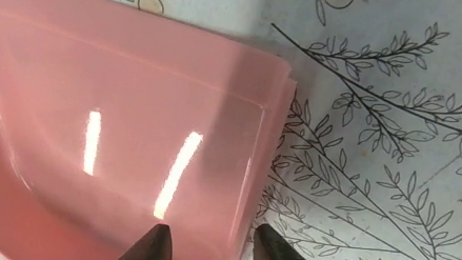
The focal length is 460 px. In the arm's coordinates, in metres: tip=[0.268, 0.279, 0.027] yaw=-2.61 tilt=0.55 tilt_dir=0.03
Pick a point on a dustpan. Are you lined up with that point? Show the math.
Dustpan: at (116, 110)
Going straight down, the gripper lands at: (241, 198)
Offset right in the picture: about -0.052 m
Offset up in the picture: about 0.025 m
Picture right, in the arm's axes = (cos(yaw), sin(yaw)) = (cos(-2.61), sin(-2.61)) = (-0.862, -0.507)
Picture up, in the arm's axes = (-sin(yaw), cos(yaw)) = (0.507, -0.862)
Move = offset right * picture right + offset up * picture up = -0.052 * (-0.862, -0.507) + 0.025 * (0.507, -0.862) = (0.057, 0.005) m
Target = tip + move = (0.268, 0.279) + (0.057, 0.005) = (0.325, 0.284) m
Distance to move = sqrt(0.057^2 + 0.005^2) = 0.057 m
Lined up (within 0.02 m)? 0.057 >= 0.02, so no
